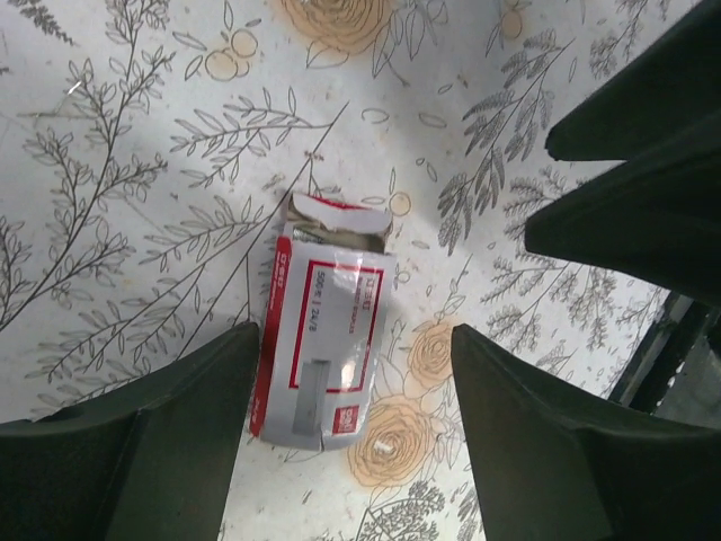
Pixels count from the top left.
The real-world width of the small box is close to 4.0 cm.
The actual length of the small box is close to 8.4 cm.
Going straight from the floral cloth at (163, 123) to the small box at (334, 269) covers 6.8 cm.
